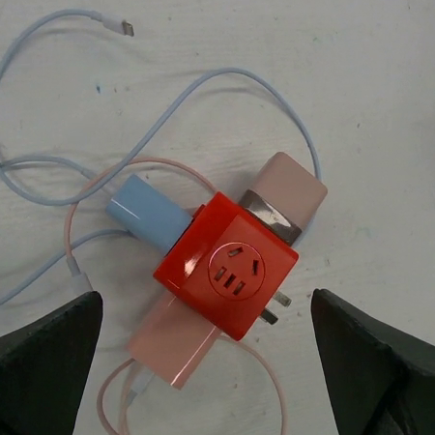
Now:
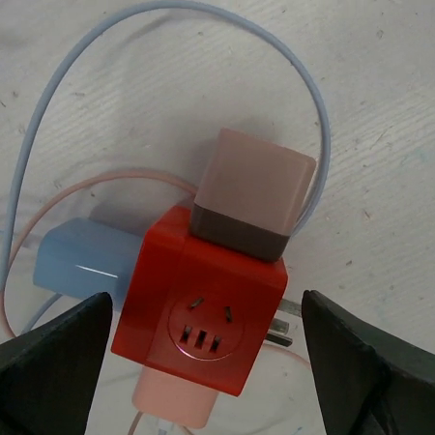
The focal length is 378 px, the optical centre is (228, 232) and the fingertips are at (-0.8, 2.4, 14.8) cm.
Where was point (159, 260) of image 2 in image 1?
[219, 214]
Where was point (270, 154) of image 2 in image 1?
[305, 176]
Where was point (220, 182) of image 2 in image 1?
[270, 181]
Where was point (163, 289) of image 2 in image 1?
[216, 235]
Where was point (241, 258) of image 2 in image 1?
[270, 234]
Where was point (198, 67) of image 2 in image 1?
[254, 124]
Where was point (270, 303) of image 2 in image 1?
[284, 268]
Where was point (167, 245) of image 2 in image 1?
[228, 206]
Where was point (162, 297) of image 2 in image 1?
[213, 240]
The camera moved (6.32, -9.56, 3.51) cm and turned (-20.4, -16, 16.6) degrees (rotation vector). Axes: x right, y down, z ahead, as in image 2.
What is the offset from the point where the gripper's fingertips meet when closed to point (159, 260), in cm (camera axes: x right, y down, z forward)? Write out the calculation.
In image 1: (219, 214)
Lens distortion: small
Corrected for the turn = (219, 214) rotated by (20.4, 16, -16.6) degrees = (303, 56)
Parallax in y = 56 - 260 = -204 px
Pixels from centre = 56 - 232 = -176 px
Depth = (focal length * move down - pixels from centre * move ahead) / parallax = (378 * (-9.56) - (-176) * 3.51) / (-204) = (-3613.68 - (-617.76)) / (-204) = -2995.92 / (-204) = 14.7 cm
Right of the camera = (x - centre x) * depth / focal length = (159 - 228) * 14.7 / 378 = -2.7 cm
Down from the camera = (y - centre y) * depth / focal length = (260 - 232) * 14.7 / 378 = 1.1 cm
From the fingertips = (right, down, depth) - fingertips = (-2.7, 1.1, 14.7) - (-0.8, 2.4, 14.8) = (-1.9, -1.3, -0.1) cm
Between the fingers? maybe
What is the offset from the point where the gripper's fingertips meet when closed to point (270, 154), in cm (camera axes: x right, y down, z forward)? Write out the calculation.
In image 1: (305, 176)
Lens distortion: small
Corrected for the turn = (305, 176) rotated by (20.4, 16, -16.6) degrees = (398, -35)
Parallax in y = -35 - 154 = -189 px
Pixels from centre = -35 - 232 = -267 px
Depth = (focal length * move down - pixels from centre * move ahead) / parallax = (378 * (-9.56) - (-267) * 3.51) / (-189) = (-3613.68 - (-937.17)) / (-189) = -2676.51 / (-189) = 14.2 cm
Right of the camera = (x - centre x) * depth / focal length = (270 - 228) * 14.2 / 378 = 1.6 cm
Down from the camera = (y - centre y) * depth / focal length = (154 - 232) * 14.2 / 378 = -2.9 cm
From the fingertips = (right, down, depth) - fingertips = (1.6, -2.9, 14.2) - (-0.8, 2.4, 14.8) = (2.4, -5.3, -0.6) cm
Between the fingers? no
